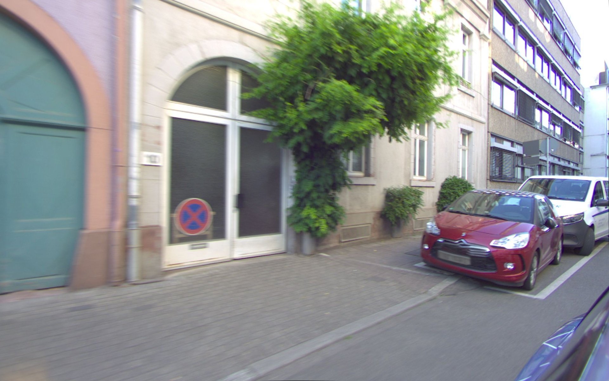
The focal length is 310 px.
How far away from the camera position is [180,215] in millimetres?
4936

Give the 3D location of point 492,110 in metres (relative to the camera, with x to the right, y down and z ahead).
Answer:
(8.09, -3.09, 13.26)

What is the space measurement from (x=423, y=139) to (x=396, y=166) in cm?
241

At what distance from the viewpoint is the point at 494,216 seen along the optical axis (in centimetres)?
541

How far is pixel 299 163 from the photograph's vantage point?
21.1ft

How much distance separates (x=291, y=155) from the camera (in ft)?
21.6

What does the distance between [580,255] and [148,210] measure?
9.12 m

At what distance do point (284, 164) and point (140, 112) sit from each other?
2.87 metres

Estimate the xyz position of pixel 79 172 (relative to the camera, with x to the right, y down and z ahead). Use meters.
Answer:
(-2.95, -0.19, 4.21)

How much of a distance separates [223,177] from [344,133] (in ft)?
7.33

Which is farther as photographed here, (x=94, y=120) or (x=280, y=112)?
(x=280, y=112)

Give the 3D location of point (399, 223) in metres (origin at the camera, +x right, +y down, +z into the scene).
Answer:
(2.68, 0.96, 8.48)

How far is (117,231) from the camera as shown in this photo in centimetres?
420

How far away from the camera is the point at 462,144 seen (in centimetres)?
1162

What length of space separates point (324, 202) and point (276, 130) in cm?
165

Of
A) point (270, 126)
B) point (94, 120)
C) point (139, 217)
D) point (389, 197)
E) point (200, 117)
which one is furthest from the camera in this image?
point (389, 197)

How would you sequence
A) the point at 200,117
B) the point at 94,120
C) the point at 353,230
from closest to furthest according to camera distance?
1. the point at 94,120
2. the point at 200,117
3. the point at 353,230

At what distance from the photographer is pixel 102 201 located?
13.8ft

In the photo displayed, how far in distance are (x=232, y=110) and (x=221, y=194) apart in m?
1.46

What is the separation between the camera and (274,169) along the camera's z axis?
23.3 ft

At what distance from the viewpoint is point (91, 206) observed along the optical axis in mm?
4138

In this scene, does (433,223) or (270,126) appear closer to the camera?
(433,223)

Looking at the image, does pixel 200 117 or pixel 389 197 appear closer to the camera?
pixel 200 117
